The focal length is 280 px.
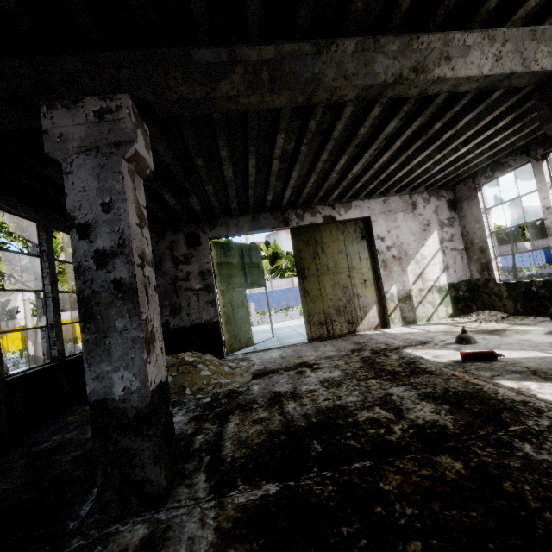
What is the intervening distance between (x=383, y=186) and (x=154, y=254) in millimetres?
7460

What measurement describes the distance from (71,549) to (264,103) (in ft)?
14.9

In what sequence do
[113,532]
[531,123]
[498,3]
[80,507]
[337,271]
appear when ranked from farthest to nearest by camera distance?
[337,271], [531,123], [498,3], [80,507], [113,532]

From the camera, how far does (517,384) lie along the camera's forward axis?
3793mm

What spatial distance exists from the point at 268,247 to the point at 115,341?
3744cm

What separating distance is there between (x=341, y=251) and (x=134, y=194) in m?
7.69

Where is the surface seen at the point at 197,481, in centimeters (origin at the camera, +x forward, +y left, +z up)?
(278, 78, -207)

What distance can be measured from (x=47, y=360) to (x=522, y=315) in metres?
12.3

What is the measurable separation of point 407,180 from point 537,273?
2567 centimetres

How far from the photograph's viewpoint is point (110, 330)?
2561 millimetres

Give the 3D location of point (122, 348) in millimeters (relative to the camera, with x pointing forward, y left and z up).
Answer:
(2557, 1426, -675)

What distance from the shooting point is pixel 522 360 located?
464 cm

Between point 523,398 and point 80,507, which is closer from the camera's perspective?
point 80,507

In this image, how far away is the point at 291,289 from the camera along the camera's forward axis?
2931 centimetres

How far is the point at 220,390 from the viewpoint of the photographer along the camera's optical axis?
555 cm

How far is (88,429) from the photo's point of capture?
4586mm

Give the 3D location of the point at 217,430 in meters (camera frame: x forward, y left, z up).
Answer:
(3.82, 0.81, -2.14)

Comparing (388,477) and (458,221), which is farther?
(458,221)

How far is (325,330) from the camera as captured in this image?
367 inches

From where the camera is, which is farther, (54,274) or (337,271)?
(337,271)

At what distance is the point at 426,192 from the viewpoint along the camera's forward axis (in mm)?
9773

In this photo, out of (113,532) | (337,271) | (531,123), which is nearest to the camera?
(113,532)

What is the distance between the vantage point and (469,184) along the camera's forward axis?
9.13 metres
